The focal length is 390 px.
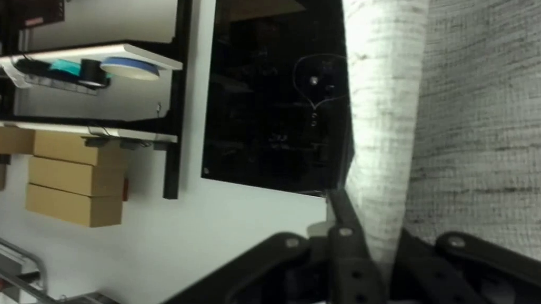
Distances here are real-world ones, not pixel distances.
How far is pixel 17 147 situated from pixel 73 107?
422mm

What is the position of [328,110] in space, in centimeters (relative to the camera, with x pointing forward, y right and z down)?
(131.9, 19.6, -14.2)

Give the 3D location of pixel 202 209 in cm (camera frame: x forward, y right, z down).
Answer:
(152.5, -26.8, 22.9)

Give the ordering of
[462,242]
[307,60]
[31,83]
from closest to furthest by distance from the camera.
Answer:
[462,242], [307,60], [31,83]

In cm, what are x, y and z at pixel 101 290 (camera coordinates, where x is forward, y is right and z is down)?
(180.4, -79.4, 65.2)

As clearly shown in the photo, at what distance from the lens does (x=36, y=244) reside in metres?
2.163

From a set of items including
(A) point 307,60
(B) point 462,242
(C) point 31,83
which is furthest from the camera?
(C) point 31,83

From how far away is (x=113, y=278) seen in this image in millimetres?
1768

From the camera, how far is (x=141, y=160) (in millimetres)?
1761

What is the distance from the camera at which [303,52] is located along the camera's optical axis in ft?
4.657

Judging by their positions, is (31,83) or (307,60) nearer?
(307,60)

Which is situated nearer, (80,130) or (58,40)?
(80,130)

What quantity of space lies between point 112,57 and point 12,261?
151.4 centimetres

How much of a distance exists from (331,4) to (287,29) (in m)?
0.184

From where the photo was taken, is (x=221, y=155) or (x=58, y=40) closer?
(x=221, y=155)

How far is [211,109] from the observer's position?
1593 millimetres

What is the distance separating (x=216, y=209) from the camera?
1487 mm

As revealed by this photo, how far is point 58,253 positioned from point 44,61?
0.984 meters

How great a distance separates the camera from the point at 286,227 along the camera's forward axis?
1.316 metres

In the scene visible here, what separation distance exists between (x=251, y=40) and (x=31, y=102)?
1.659m

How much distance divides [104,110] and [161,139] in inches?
24.41

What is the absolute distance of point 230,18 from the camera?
1.636 metres

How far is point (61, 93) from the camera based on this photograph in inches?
88.41
